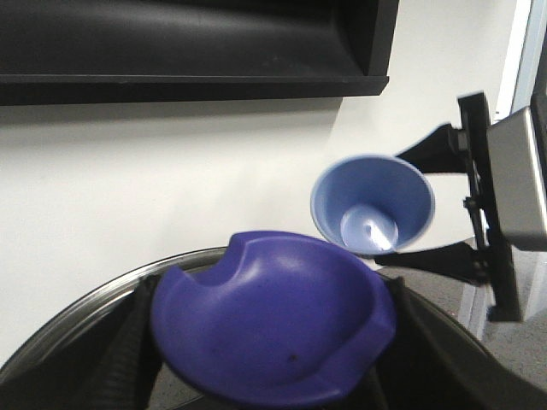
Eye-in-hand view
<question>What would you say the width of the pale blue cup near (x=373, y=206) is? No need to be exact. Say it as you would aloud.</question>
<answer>nine centimetres</answer>
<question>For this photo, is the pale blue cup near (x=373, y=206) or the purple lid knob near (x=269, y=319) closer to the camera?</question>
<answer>the purple lid knob</answer>
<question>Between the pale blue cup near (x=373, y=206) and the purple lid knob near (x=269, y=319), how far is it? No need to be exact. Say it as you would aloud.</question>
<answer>twenty-six centimetres</answer>
